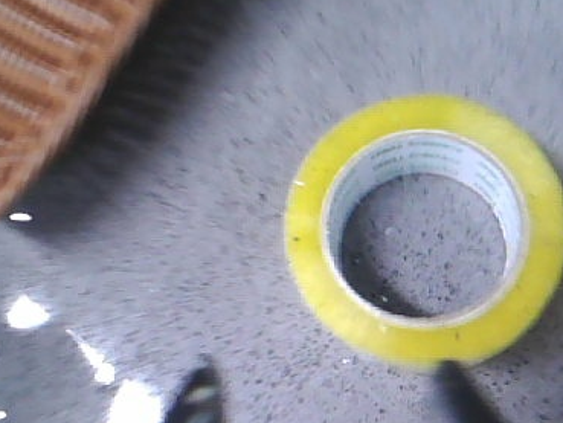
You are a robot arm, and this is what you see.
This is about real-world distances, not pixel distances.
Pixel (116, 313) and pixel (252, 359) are 7 cm apart.
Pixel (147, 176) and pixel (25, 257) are 7 cm apart.
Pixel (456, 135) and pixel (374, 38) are 9 cm apart.
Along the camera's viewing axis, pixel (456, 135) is 30 cm out.
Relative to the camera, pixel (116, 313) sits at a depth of 36 cm.
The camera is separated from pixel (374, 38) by 37 cm.
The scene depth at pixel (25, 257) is 37 cm.
